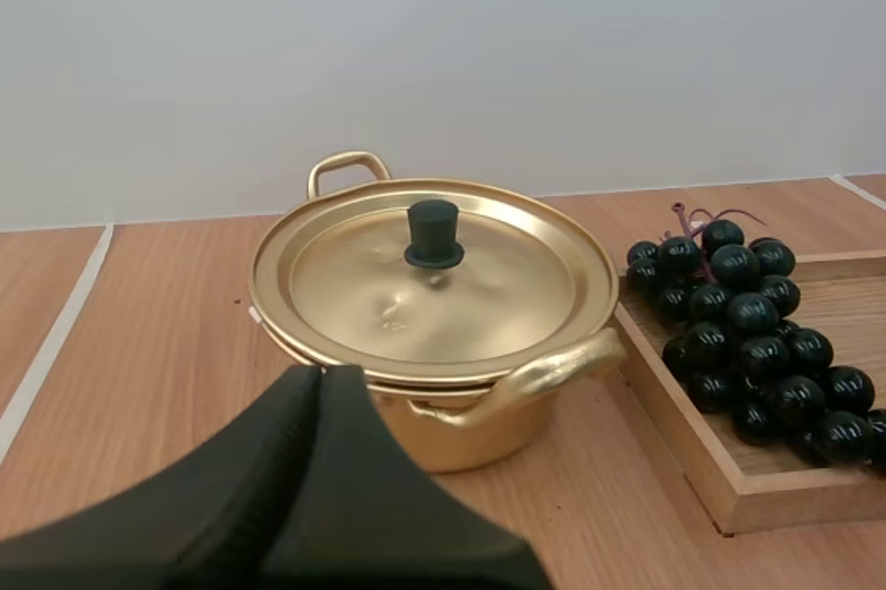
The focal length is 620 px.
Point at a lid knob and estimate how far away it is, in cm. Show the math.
Location: (434, 249)
Endpoints: (435, 200), (435, 268)
Size in pixels = 268 − 200 = 68 px
Actual size ≈ 3.2 cm
Depth = focal length × actual size / size in pixels = 620 × 3.2 / 68 = 29.2 cm
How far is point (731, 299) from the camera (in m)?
0.29
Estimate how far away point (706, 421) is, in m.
0.29
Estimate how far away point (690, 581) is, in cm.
23.4
